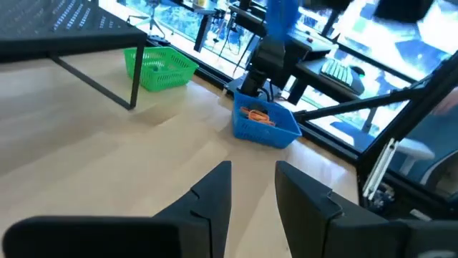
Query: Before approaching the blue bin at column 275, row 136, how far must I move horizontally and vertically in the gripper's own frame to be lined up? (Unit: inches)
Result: Right 3.4 inches / down 5.0 inches
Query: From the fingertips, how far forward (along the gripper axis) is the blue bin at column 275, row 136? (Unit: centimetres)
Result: About 37.6 centimetres
